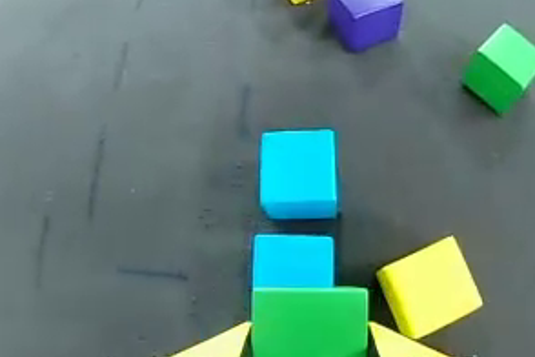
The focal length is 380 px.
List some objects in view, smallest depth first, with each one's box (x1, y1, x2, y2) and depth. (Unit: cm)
- yellow cube: [377, 237, 482, 339]; 13.5 cm
- blue cube: [251, 235, 335, 290]; 14.2 cm
- blue cube: [260, 129, 338, 220]; 15.1 cm

